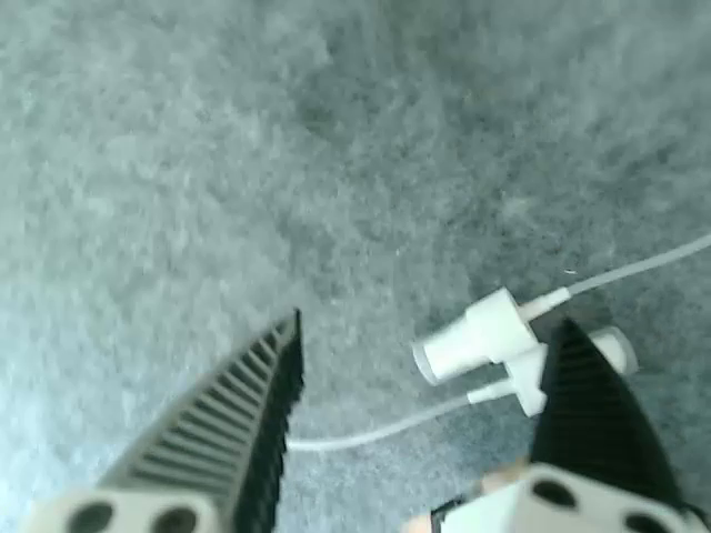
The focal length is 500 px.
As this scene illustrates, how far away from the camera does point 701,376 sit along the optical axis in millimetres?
181

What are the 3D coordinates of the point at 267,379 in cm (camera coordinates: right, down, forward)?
(-1.8, 2.3, 10.5)

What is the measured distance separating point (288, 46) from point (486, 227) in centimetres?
9.8

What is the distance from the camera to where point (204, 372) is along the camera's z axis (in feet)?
0.701

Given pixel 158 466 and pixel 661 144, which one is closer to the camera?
pixel 158 466

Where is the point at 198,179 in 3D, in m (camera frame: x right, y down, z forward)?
(-0.062, -0.036, 0.197)

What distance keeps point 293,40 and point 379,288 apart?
97 millimetres

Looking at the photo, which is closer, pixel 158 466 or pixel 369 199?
pixel 158 466

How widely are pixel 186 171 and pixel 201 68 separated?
0.039m

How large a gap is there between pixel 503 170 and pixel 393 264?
0.052 m

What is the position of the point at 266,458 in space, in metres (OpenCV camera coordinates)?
(-0.017, 0.035, 0.094)

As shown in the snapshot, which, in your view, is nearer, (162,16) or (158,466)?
(158,466)

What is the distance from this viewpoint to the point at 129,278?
0.695 ft

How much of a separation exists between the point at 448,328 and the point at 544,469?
11.1 cm

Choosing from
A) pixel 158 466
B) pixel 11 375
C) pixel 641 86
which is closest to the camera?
pixel 158 466

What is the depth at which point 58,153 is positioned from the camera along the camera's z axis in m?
0.208

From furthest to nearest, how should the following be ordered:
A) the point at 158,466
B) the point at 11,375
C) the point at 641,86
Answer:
the point at 11,375, the point at 641,86, the point at 158,466

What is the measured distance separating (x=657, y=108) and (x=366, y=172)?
3.97 inches

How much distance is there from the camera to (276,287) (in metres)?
0.200

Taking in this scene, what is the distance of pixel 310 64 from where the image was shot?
0.602 ft

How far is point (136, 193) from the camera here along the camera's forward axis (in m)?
0.204

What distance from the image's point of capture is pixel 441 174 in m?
0.183

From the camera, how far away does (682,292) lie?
0.178 meters
